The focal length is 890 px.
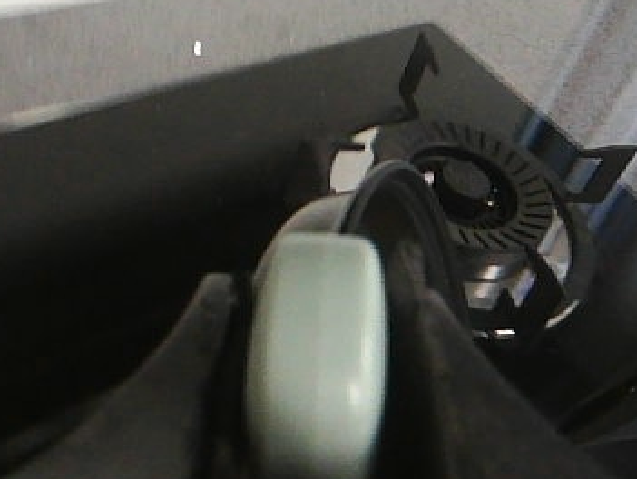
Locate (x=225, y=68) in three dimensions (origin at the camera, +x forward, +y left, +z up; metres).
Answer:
(0.610, 0.064, 0.119)

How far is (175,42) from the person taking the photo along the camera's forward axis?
0.614m

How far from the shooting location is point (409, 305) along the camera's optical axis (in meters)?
0.111

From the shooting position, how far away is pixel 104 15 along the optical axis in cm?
61.4

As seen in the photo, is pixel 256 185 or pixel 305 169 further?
pixel 256 185

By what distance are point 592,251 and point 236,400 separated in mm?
484

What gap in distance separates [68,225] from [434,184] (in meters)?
0.210

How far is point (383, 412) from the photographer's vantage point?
102 millimetres

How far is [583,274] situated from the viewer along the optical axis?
0.535 m

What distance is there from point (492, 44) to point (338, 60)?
153 mm

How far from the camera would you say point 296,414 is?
0.319ft

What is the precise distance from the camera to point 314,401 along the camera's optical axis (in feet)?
0.320

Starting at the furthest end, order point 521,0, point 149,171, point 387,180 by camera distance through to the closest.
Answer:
point 521,0, point 149,171, point 387,180

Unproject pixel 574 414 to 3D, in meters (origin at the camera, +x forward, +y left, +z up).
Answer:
(0.353, -0.099, -0.067)

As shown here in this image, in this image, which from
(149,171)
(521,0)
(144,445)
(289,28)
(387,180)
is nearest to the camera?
(144,445)

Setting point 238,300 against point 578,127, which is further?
point 578,127

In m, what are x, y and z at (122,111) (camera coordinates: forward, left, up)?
(0.550, 0.122, 0.080)

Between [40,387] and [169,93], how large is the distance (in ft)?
0.778

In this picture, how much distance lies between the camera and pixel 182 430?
0.268 feet

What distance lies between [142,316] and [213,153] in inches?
5.52

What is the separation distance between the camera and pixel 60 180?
49.5 cm

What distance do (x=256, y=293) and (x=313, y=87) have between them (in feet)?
1.685

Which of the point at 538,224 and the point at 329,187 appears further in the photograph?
the point at 538,224
